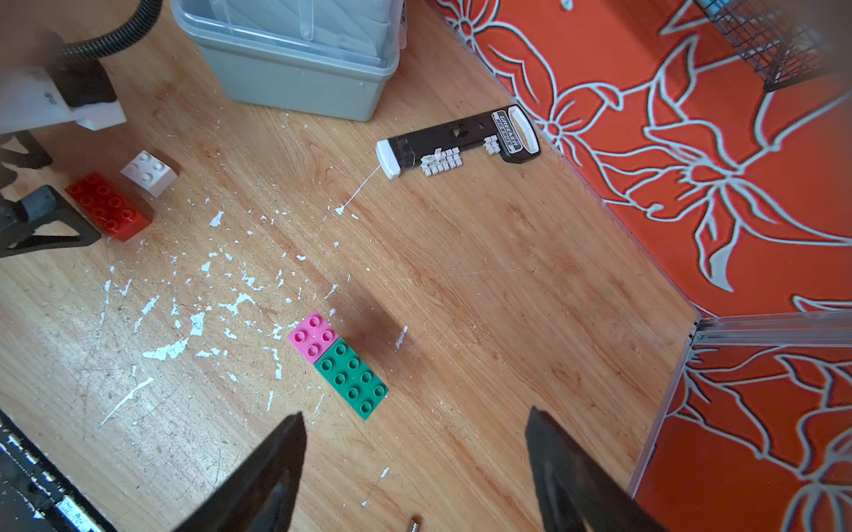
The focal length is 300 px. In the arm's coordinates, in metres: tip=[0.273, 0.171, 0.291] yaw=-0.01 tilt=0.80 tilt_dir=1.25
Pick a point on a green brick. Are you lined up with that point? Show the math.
Green brick: pixel (353, 377)
Spot straight below the gripper: (357, 381)
Gap right in the picture ≈ -0.004 m
Gap up in the picture ≈ 0.002 m
Picture right, in the arm's axes = (cos(yaw), sin(yaw)) = (cos(-0.01), sin(-0.01)) = (1.000, -0.010)
Picture up, in the arm's axes = (-sin(yaw), cos(yaw)) = (0.010, 1.000)
Move = gap right × picture right + gap up × picture up = -0.004 × (1.000, -0.010) + 0.002 × (0.010, 1.000) = (-0.004, 0.002) m
Goal = tip + move = (0.273, 0.171) + (-0.004, 0.002) = (0.269, 0.173) m
Length of the move = √((-0.004)² + 0.002²) = 0.004 m
Lined up (within 0.02 m)? 0.004 < 0.02, so yes
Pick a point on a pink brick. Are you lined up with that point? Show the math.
Pink brick: pixel (313, 334)
Spot straight below the gripper: (357, 381)
Gap right in the picture ≈ -0.040 m
Gap up in the picture ≈ 0.037 m
Picture right, in the arm's axes = (cos(yaw), sin(yaw)) = (cos(-0.01), sin(-0.01)) = (1.000, -0.010)
Picture up, in the arm's axes = (-sin(yaw), cos(yaw)) = (0.010, 1.000)
Move = gap right × picture right + gap up × picture up = -0.040 × (1.000, -0.010) + 0.037 × (0.010, 1.000) = (-0.040, 0.037) m
Goal = tip + move = (0.273, 0.171) + (-0.040, 0.037) = (0.233, 0.208) m
Length of the move = √((-0.040)² + 0.037²) = 0.054 m
Lined up (within 0.02 m)? 0.054 ≥ 0.02, so no
